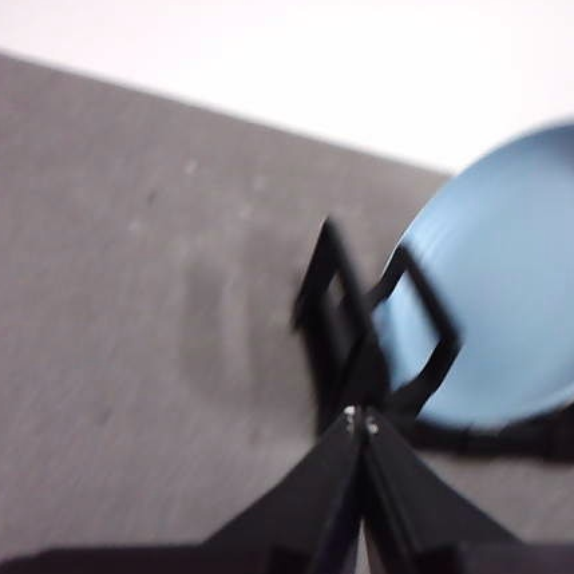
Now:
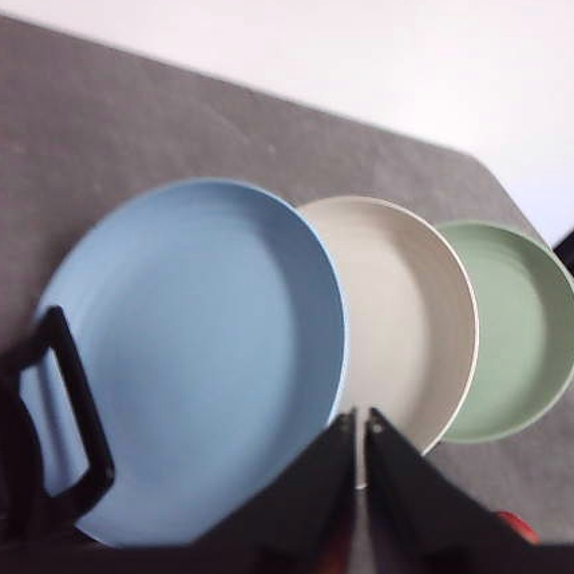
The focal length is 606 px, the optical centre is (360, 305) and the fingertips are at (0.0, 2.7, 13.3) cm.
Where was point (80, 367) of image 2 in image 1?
[430, 278]
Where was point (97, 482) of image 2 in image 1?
[448, 349]
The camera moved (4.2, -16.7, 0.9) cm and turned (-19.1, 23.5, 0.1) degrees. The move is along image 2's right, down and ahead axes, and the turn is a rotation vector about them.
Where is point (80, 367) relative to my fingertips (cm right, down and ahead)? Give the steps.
Same point in image 1: (430, 278)
Lens distortion: small
Without the rotation = (430, 278) rotated by (19.1, -23.5, -0.1) degrees = (168, 56)
Parallax in y = 56 − 367 = -311 px
Pixels from centre = 56 − 305 = -249 px
Depth = (focal length × move down − pixels from centre × move ahead) ÷ parallax = (606 × (-16.7) − (-249) × 0.9) ÷ (-311) = (-10120.2 − (-224.1)) ÷ (-311) = -9896.1 ÷ (-311) = 31.8 cm
Right of the camera = (x − centre x) × depth ÷ focal length = (80 − 360) × 31.8 ÷ 606 = -14.7 cm
Down from the camera = (y − centre y) × depth ÷ focal length = (367 − 305) × 31.8 ÷ 606 = 3.3 cm
From the fingertips = (right, down, depth) − fingertips = (-14.7, 3.3, 31.8) − (0.0, 2.7, 13.3) = (-14.7, 0.6, 18.5) cm
If I closed now, would that point be between the fingertips? no
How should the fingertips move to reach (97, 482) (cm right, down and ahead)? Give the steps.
Same point in image 1: (448, 349)
Lens distortion: small
Without the rotation = (448, 349) rotated by (19.1, -23.5, -0.1) degrees = (191, 139)
Parallax in y = 139 − 482 = -343 px
Pixels from centre = 139 − 305 = -166 px
Depth = (focal length × move down − pixels from centre × move ahead) ÷ parallax = (606 × (-16.7) − (-166) × 0.9) ÷ (-343) = (-10120.2 − (-149.4)) ÷ (-343) = -9970.8 ÷ (-343) = 29.1 cm
Right of the camera = (x − centre x) × depth ÷ focal length = (97 − 360) × 29.1 ÷ 606 = -12.6 cm
Down from the camera = (y − centre y) × depth ÷ focal length = (482 − 305) × 29.1 ÷ 606 = 8.5 cm
From the fingertips = (right, down, depth) − fingertips = (-12.6, 8.5, 29.1) − (0.0, 2.7, 13.3) = (-12.6, 5.8, 15.8) cm
If I closed now, would that point be between the fingertips? no
